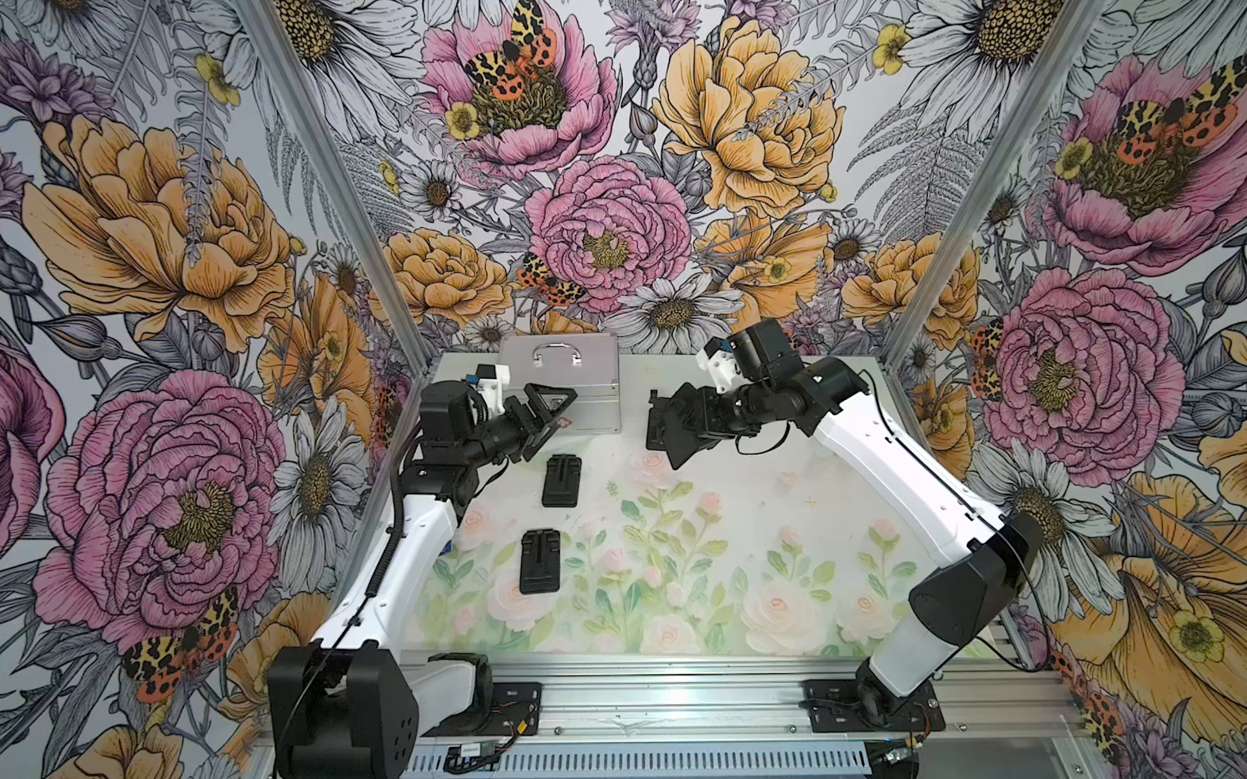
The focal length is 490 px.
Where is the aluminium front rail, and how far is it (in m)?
(578, 694), 1.130 m
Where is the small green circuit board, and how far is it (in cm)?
(480, 755), 71.7 cm
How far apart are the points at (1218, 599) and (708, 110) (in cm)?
95.4
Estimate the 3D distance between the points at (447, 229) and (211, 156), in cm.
39.5
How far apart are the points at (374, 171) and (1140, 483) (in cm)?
130.3
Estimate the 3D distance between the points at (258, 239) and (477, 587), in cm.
65.2
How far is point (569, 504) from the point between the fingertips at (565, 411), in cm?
28.2
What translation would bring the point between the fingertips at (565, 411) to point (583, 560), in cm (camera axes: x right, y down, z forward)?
1.4, 27.7, 13.2
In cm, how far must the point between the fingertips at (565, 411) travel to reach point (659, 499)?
32.1
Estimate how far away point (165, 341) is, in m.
0.59
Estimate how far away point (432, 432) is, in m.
0.60
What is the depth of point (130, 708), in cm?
55.2
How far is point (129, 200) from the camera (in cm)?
54.8
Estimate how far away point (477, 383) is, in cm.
72.6
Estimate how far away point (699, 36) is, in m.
0.77
